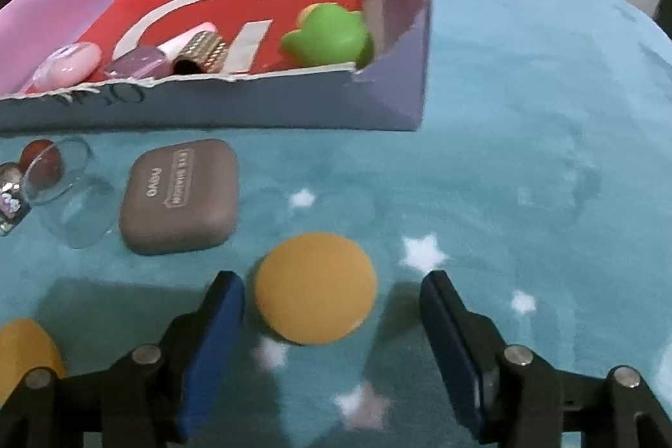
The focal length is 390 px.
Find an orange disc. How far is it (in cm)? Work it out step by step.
Location: (316, 282)
Opposite edges: (254, 288), (375, 288)
Apparent size = 375 - 254 = 121 px
True size: about 3.9 cm
Depth = focal length * true size / apparent size = 390 * 3.9 / 121 = 12.6 cm
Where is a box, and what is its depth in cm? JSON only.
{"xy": [288, 106], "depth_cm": 17.0}
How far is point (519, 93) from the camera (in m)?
0.20
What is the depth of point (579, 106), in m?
0.19
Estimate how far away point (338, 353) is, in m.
0.12
